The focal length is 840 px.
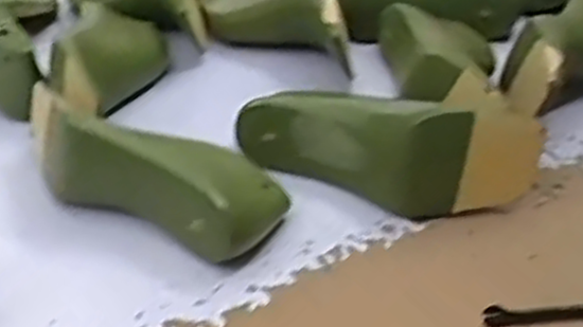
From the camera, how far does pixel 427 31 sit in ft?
2.292

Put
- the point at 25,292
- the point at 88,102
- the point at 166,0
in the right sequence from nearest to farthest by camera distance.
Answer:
the point at 25,292 < the point at 88,102 < the point at 166,0

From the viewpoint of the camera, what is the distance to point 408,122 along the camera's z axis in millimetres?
564

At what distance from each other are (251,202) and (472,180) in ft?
0.568

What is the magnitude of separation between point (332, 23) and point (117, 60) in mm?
182

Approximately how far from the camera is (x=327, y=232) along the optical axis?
1.890ft

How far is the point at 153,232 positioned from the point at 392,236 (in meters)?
0.161

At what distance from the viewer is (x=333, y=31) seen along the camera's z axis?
2.234ft

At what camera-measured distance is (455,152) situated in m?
0.562

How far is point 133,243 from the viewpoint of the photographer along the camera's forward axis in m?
0.570

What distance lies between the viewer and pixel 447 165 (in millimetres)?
568

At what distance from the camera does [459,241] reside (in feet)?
1.842

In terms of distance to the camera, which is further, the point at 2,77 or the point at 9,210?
the point at 2,77

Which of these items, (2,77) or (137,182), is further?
(2,77)

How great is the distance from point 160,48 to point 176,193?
0.237 m

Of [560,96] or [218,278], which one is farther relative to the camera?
[560,96]

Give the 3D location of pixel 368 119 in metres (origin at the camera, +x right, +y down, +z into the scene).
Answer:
(0.053, -0.031, 0.588)

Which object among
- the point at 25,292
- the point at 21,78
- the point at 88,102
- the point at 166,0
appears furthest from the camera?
the point at 166,0

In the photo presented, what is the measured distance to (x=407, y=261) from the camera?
0.552 meters

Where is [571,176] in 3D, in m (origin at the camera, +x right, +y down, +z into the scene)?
(0.196, 0.008, 0.610)

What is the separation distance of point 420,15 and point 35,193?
13.66 inches

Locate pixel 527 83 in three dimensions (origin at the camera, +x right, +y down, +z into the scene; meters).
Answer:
(0.169, -0.059, 0.619)

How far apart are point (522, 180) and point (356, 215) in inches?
4.70
